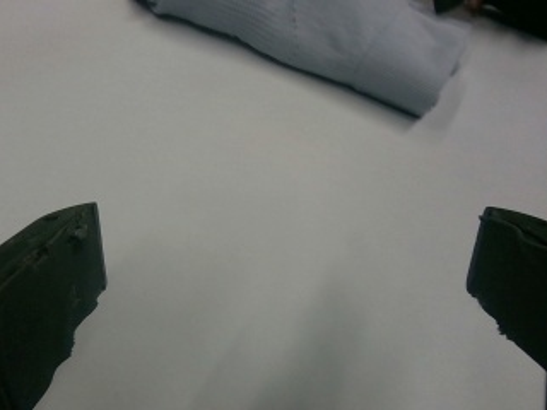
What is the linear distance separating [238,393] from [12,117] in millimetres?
207

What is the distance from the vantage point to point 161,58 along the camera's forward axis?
0.278 meters

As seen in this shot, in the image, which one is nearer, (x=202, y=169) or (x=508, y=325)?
(x=508, y=325)

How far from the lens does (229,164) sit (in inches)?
8.47

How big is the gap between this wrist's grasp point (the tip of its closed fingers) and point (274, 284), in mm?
63

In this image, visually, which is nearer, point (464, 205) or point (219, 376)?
point (219, 376)

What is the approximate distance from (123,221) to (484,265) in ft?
0.503

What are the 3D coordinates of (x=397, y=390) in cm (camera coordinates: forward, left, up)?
(14.7, -4.8, -7.2)

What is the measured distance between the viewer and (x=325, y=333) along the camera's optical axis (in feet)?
0.517

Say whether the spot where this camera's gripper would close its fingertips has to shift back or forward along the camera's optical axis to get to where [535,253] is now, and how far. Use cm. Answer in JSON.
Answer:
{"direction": "back", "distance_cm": 4.1}

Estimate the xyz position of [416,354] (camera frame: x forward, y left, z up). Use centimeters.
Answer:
(15.8, -5.9, -6.2)

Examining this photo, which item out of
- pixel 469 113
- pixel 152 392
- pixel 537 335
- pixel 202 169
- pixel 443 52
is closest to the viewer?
pixel 537 335

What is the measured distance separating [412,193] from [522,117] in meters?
0.143

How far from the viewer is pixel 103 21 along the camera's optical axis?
304 millimetres

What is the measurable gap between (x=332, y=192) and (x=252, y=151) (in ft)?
0.178

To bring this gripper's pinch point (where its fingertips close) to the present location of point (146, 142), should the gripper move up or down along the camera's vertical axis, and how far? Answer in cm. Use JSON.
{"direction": "up", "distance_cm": 4.5}

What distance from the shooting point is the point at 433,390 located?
14.9cm

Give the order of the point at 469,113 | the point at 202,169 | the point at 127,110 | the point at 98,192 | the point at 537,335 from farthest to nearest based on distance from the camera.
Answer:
the point at 469,113
the point at 127,110
the point at 202,169
the point at 98,192
the point at 537,335

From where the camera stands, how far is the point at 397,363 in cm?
15.4

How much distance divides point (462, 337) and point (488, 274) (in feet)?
0.322

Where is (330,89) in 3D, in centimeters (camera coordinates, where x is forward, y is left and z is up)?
(28.1, -4.2, 8.6)

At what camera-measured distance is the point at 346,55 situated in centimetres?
26.7

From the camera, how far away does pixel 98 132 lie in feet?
0.712

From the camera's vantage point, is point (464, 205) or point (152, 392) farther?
point (464, 205)

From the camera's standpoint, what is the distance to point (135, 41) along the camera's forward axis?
28.9 centimetres

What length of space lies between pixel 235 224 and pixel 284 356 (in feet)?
0.224

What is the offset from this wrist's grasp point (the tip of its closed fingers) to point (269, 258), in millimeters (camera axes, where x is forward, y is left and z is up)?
(64, 5, -18)
